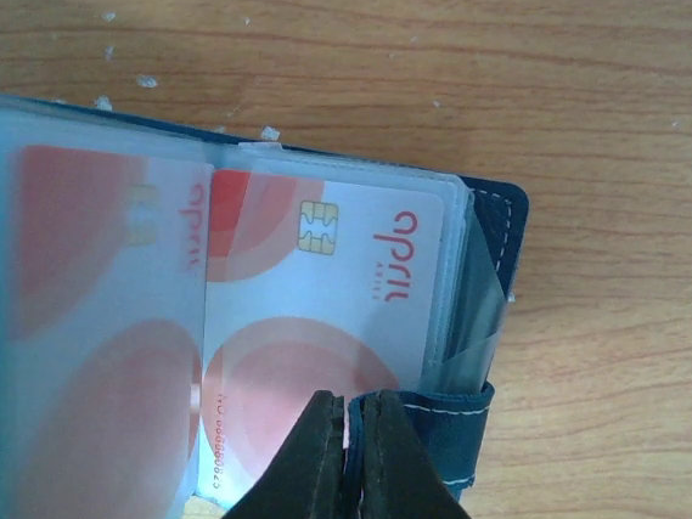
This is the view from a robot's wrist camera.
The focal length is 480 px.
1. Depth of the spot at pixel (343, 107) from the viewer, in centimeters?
12.0 centimeters.
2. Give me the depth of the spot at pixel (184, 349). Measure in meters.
0.107 meters.
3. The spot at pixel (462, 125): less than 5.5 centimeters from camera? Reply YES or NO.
NO.
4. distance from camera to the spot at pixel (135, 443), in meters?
0.097 meters.
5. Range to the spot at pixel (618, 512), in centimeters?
13.4 centimeters.
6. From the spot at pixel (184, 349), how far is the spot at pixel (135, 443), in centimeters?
2.1 centimeters.
